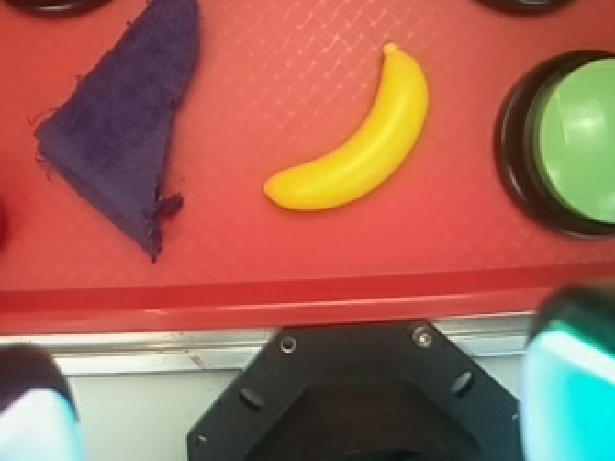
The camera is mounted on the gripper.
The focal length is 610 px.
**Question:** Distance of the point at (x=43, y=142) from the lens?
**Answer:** 26.5 centimeters

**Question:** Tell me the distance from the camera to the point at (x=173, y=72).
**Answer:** 26.3 centimeters

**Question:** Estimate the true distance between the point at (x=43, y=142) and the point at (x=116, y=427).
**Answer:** 13.3 centimeters

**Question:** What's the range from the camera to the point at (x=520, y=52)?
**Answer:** 27.8 centimeters

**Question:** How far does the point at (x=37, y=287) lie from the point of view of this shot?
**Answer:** 27.6 centimeters

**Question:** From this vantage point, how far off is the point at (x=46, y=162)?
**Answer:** 27.3 centimeters

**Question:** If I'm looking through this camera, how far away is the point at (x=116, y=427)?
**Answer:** 28.3 centimeters

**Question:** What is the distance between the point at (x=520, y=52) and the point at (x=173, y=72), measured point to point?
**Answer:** 16.2 centimeters

